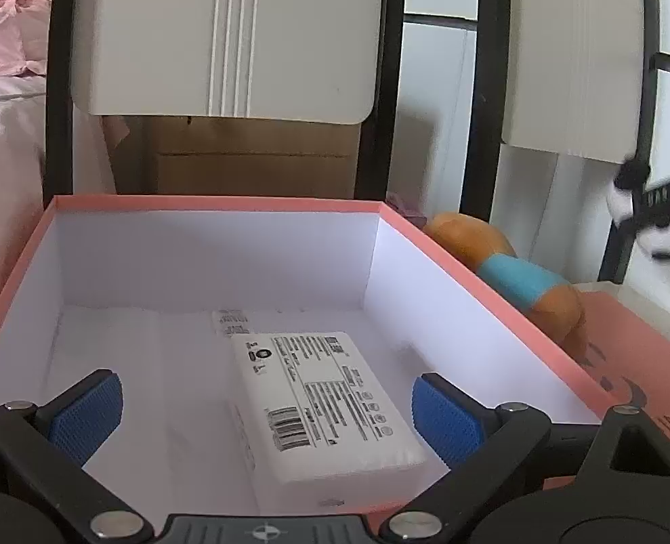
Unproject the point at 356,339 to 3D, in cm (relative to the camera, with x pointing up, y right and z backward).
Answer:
(-6.0, 2.0, -45.8)

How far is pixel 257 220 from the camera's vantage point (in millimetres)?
436

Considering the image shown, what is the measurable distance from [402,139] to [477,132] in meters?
0.862

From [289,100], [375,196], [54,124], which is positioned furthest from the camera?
[375,196]

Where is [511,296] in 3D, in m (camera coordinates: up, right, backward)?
(-0.019, 0.139, -0.381)

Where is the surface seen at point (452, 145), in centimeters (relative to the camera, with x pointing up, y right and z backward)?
(29.6, 28.6, -116.9)

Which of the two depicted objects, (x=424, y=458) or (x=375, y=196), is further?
(x=375, y=196)

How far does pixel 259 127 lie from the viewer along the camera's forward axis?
0.907 meters

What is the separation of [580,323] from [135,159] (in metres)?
0.892

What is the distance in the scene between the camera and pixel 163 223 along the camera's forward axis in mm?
410

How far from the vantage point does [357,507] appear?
246 millimetres

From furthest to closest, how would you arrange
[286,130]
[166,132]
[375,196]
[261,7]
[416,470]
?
[286,130], [166,132], [375,196], [261,7], [416,470]

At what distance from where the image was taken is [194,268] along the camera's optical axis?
0.437 metres

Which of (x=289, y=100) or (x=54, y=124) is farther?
(x=289, y=100)

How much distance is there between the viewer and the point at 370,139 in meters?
0.504

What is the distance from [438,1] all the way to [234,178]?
28.30 inches

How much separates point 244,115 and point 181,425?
28.1cm

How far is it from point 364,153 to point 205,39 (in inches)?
7.77

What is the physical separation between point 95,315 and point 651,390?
50.2 cm

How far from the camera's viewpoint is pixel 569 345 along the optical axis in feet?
1.239

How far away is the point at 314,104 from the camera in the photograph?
1.541ft

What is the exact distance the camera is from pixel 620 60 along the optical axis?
58.7 centimetres

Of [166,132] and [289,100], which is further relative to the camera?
[166,132]
